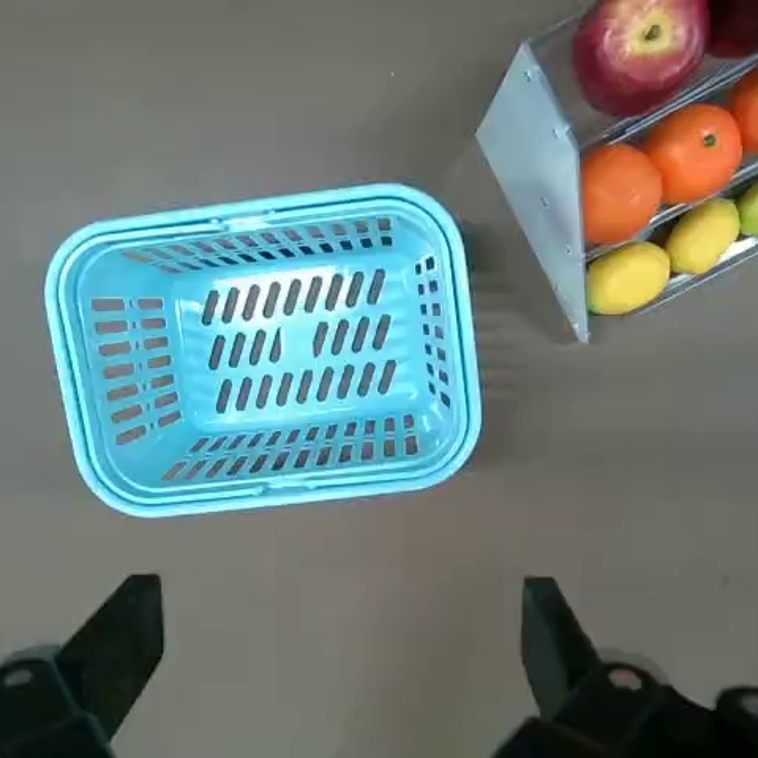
- What's the z-distance of the light blue basket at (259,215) from the camera, in inches? Return JSON.
- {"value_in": 18.0}
- The gripper should point straight at the light blue basket. How far must it move in each in-plane direction, in inches? Return JSON. Positive means left and up.
- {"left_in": 3.4, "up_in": 5.5}
